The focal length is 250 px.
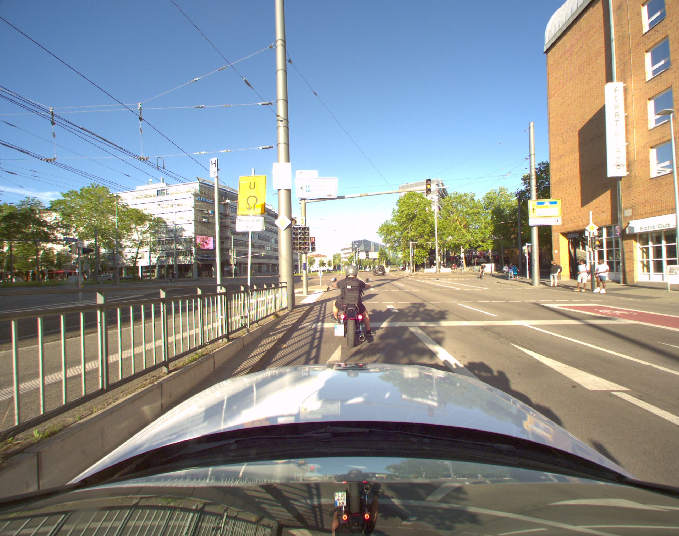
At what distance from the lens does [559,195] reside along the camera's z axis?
68.3ft

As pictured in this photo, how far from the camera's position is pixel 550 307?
9.18 m

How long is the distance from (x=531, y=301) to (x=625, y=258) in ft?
36.9

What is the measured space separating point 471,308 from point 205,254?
71.1 m

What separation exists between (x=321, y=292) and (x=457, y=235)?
172ft

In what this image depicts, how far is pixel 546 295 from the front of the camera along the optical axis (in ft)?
42.9

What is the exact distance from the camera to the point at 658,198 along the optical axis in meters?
14.1

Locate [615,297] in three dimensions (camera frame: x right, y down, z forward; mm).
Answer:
(12309, 1408, 11546)

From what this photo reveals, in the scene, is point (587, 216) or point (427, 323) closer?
point (427, 323)

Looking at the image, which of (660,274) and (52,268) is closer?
(660,274)

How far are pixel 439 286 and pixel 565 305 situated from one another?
9.64 m

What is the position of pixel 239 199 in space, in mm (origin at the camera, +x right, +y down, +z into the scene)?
(-2264, -1429, 5483)

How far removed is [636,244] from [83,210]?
76.4m

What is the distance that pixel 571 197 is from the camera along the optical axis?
64.8ft

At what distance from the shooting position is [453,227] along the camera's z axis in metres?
61.7

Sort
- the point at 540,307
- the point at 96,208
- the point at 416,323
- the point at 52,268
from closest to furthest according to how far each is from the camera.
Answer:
the point at 416,323 → the point at 540,307 → the point at 96,208 → the point at 52,268

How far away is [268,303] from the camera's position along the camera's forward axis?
6450 mm

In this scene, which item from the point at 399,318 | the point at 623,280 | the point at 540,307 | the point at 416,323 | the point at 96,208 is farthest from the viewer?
the point at 96,208

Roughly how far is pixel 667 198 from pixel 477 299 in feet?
41.9

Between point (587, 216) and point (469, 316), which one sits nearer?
point (469, 316)

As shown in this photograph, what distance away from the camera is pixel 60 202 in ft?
158

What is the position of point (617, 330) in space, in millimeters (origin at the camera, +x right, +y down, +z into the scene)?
(6304, 1455, 5865)

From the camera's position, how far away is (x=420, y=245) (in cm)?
6576
